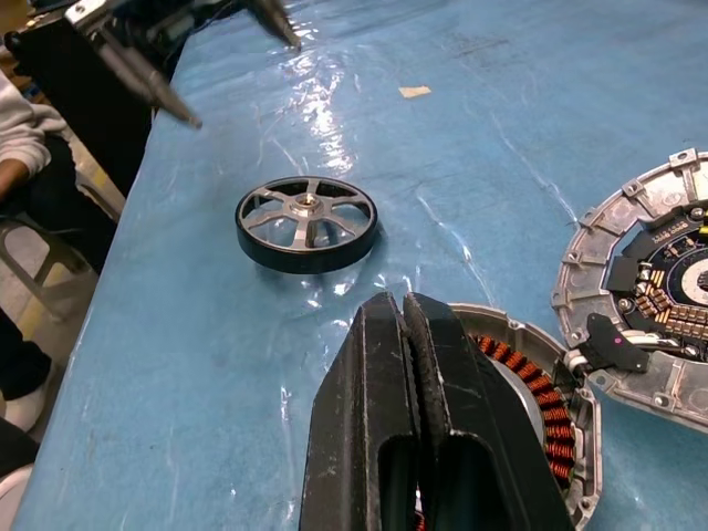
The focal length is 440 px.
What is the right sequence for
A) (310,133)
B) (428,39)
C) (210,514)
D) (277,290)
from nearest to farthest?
(210,514) → (277,290) → (310,133) → (428,39)

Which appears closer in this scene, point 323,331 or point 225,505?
point 225,505

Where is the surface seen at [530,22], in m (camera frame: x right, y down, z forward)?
(0.199, -0.271, 0.474)

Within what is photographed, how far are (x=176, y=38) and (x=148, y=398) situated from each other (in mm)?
218

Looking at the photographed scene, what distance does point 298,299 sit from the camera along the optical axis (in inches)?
9.87

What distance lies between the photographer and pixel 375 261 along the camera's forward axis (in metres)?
0.25

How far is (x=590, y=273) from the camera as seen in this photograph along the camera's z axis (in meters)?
0.16

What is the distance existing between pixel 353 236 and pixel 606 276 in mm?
129

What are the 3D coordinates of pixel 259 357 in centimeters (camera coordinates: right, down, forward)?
(-4.7, 4.7, 22.8)

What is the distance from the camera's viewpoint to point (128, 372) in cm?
24.2

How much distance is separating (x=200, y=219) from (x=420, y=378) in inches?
11.84

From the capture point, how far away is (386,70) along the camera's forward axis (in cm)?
46.7

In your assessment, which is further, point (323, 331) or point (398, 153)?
point (398, 153)

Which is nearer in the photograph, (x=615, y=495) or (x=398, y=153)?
(x=615, y=495)

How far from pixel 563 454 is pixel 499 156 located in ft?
0.72

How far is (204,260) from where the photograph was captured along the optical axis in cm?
29.9

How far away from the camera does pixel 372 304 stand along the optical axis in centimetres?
8.9

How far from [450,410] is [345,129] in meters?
0.35

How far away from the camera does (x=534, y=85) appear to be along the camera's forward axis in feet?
1.21

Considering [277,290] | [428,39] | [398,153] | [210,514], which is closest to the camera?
[210,514]

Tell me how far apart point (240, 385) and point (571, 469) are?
0.15 metres

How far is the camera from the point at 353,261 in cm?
24.3

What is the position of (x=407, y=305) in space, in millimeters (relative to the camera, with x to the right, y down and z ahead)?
(12, 8, 91)
